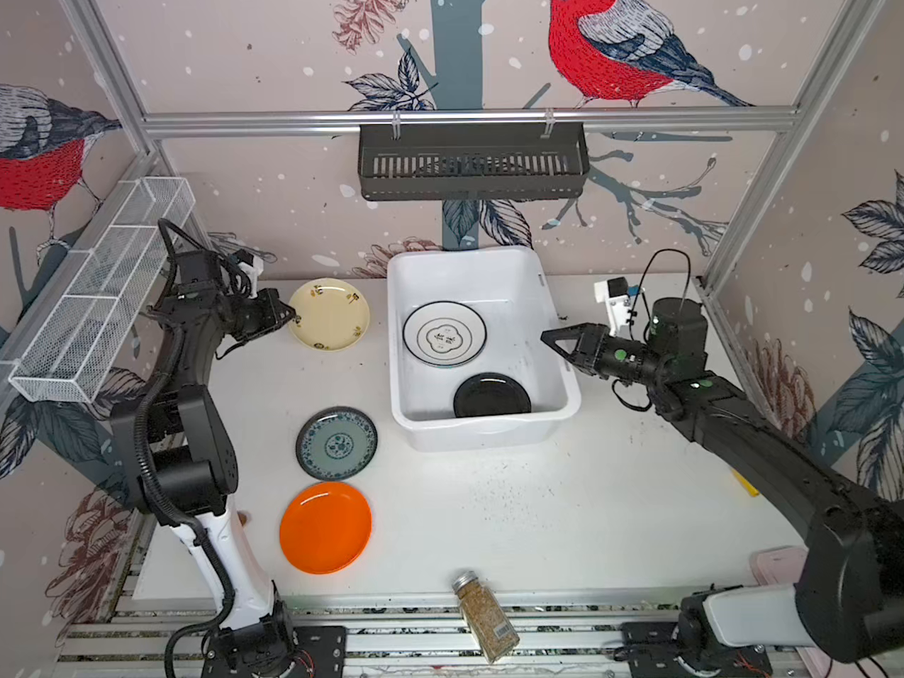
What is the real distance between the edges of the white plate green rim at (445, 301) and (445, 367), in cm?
16.0
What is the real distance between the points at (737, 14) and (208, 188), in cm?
101.8
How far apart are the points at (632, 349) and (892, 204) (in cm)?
44.1
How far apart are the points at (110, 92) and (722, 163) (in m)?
1.15
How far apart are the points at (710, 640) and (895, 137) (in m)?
0.76
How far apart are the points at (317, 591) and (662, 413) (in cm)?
59.2
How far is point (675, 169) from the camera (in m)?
1.05
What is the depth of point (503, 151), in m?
0.97
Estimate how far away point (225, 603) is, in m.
0.61
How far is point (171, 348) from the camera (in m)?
0.60
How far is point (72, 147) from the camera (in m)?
0.81
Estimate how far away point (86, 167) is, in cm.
83.5
